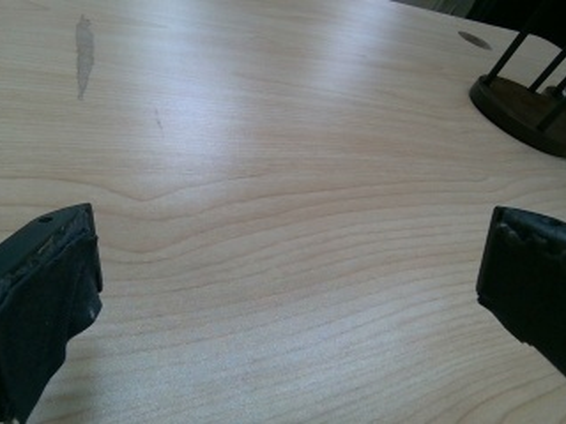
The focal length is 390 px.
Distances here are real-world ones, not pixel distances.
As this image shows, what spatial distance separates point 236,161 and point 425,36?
1.229 ft

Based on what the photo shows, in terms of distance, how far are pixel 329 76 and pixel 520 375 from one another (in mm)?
219

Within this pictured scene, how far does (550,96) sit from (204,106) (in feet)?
1.196

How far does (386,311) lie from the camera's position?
15.3cm

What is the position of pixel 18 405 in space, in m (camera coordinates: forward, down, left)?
(0.057, 0.031, 0.042)

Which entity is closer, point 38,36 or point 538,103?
point 38,36

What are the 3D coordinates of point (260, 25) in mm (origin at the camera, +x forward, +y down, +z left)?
(314, -154, 19)

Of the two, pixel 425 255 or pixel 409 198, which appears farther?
pixel 409 198

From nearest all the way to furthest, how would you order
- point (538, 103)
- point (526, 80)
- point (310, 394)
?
point (310, 394) → point (538, 103) → point (526, 80)

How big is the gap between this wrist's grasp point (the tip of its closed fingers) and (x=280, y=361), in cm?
4.8

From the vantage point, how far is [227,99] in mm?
219

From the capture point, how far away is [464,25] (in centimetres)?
57.2

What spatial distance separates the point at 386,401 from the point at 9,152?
0.541 ft

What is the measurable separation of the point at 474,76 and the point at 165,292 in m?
0.404

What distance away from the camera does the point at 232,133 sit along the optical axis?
0.199 m

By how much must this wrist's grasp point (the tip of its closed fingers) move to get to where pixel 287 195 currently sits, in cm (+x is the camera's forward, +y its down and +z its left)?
(6.9, -1.0, -0.2)

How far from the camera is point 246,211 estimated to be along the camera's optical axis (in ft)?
0.539

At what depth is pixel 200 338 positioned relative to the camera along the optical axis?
11.9 cm

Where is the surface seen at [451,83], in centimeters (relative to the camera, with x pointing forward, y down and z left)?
(37.1, -12.0, -15.6)

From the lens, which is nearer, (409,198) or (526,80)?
(409,198)

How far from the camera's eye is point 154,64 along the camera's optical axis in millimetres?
220

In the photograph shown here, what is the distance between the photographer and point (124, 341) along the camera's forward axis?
0.361 feet

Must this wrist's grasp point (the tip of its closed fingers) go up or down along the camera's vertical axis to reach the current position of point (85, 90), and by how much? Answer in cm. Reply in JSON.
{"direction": "up", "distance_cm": 6.2}

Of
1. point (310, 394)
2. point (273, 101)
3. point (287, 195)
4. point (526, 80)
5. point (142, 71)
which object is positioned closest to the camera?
point (310, 394)

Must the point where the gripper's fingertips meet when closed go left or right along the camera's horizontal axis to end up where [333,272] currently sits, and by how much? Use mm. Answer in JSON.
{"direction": "right", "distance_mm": 20}

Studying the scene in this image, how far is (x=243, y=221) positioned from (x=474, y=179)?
169mm

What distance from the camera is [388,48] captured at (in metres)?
0.381
